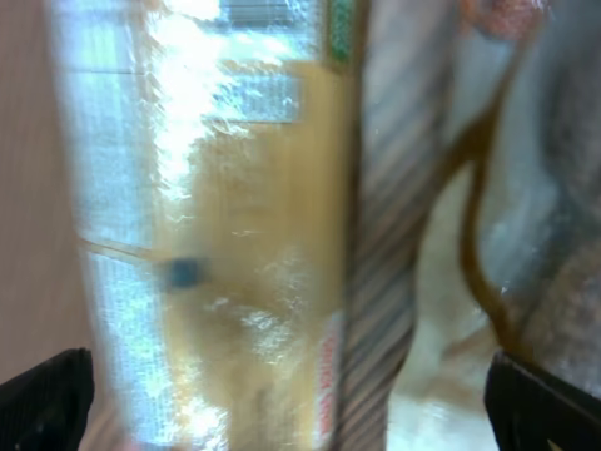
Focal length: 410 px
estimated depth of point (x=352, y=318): 14.3 centimetres.
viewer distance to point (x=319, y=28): 9.5 centimetres.
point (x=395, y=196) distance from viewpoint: 12.5 centimetres.
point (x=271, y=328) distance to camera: 12.3 centimetres.
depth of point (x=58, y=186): 16.2 centimetres.
